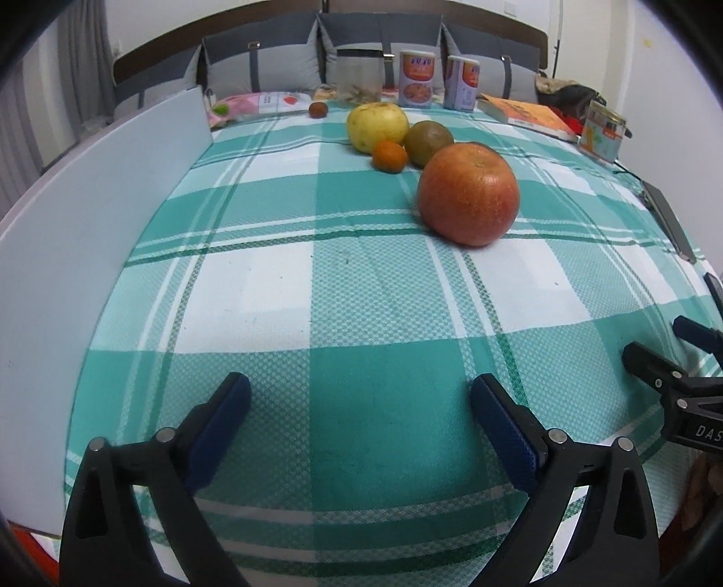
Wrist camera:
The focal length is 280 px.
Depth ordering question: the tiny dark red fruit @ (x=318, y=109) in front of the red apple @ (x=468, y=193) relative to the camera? No
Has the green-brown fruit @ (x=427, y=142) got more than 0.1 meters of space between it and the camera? Yes
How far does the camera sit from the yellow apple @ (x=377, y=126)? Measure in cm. 22.6 centimeters
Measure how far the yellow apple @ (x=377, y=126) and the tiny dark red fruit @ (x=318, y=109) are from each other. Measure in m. 0.207 meters
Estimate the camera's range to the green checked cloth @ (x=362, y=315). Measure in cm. 13.5 centimeters
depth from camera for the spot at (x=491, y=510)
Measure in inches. 3.0 inches
